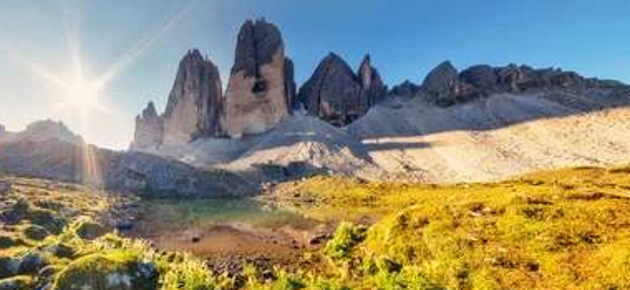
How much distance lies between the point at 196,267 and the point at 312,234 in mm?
16794

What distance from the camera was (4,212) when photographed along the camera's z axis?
1866cm

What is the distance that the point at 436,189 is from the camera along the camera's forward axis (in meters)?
54.0

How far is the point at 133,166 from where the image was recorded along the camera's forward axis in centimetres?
6840

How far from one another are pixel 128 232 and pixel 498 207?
29443mm

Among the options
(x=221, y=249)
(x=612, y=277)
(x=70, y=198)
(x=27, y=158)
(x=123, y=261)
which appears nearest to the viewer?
(x=612, y=277)

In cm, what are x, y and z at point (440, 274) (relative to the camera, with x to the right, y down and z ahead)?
(352, 384, 858)

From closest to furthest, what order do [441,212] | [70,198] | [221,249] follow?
[441,212] → [221,249] → [70,198]

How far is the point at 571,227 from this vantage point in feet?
30.6

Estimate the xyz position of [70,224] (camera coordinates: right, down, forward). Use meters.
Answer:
(-18.08, 5.92, 19.36)

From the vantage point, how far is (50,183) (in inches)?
2059

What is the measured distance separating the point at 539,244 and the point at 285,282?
751 cm

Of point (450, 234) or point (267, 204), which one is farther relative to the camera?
point (267, 204)

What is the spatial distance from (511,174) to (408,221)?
69.6 m

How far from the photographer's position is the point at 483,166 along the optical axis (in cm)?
7636

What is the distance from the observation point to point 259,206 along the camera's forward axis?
151ft

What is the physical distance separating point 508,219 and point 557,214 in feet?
4.49

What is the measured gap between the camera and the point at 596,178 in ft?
136

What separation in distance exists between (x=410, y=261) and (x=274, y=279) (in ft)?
22.2

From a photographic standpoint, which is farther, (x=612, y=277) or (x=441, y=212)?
(x=441, y=212)

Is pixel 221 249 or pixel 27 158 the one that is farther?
pixel 27 158

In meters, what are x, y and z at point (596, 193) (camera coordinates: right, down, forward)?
(10.66, 2.01, 12.32)

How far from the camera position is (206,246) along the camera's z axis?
72.9ft
